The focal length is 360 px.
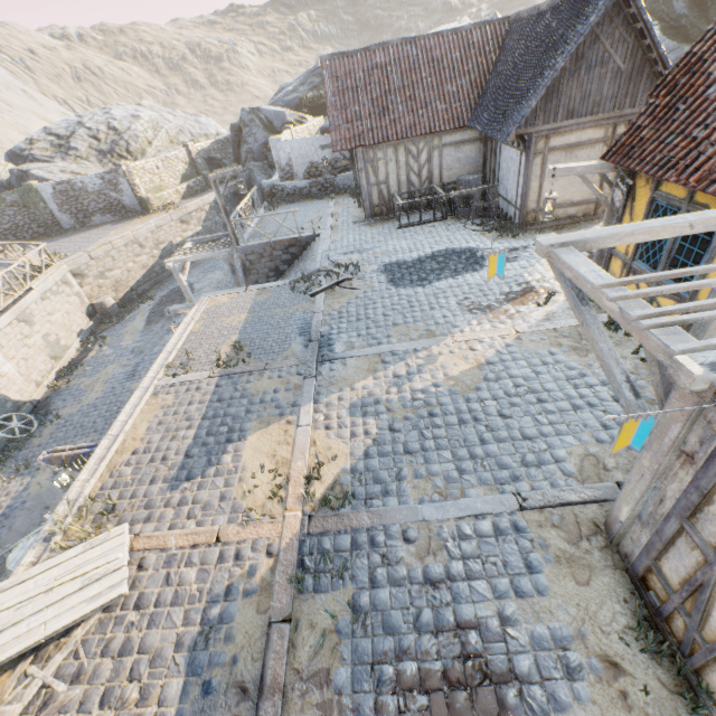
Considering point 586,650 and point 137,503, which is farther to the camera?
point 137,503

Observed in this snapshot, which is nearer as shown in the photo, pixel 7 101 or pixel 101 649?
pixel 101 649

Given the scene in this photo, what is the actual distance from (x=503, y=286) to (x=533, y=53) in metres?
7.94

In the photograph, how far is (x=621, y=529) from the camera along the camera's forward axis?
14.3ft

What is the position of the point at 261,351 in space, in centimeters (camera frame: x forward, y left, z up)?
(940, 254, 16)

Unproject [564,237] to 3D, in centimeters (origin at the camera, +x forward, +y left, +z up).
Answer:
(505, -291, 170)

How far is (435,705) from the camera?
12.2ft

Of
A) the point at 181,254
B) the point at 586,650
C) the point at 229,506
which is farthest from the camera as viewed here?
the point at 181,254

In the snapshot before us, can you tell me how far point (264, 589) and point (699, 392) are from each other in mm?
5326

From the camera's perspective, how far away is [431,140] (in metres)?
14.4

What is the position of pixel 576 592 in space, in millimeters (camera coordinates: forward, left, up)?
(4254, -2599, -2785)

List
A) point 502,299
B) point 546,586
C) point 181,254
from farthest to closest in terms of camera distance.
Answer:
point 181,254 > point 502,299 > point 546,586

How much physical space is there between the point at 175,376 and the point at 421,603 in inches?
297

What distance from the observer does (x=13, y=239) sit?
81.7ft

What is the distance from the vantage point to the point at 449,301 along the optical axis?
385 inches

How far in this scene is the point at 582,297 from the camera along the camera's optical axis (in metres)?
4.71

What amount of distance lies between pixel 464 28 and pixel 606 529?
18405mm

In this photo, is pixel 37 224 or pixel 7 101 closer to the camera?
pixel 37 224

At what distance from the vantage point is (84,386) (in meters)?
15.4

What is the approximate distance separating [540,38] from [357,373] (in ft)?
39.8

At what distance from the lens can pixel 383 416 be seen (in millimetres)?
6910

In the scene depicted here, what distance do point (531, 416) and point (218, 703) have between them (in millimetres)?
5911

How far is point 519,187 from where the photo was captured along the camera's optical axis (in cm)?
1219
